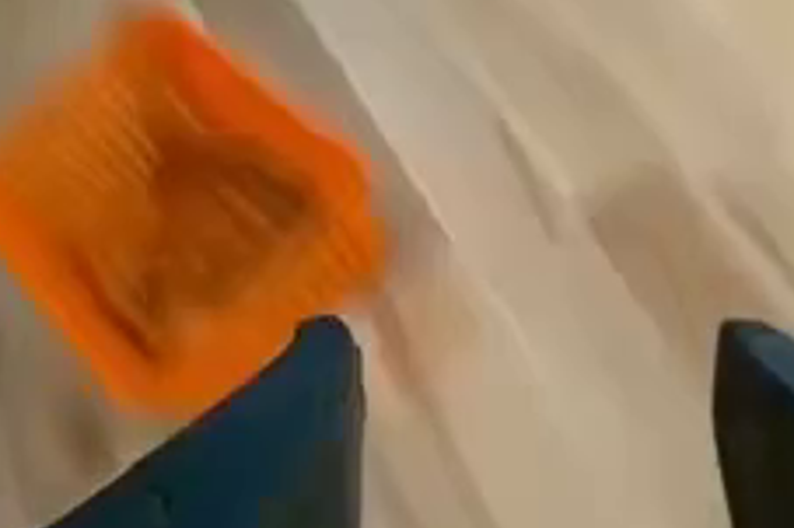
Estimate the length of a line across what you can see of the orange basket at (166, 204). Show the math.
Actual span ~ 11.2 cm
Edge pixels: (46, 315), (292, 113)
Span in the image = sqrt((292 - 46)**2 + (315 - 113)**2) = 318 px
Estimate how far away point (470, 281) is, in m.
0.411
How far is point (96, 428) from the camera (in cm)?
42.3
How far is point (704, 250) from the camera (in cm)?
39.1
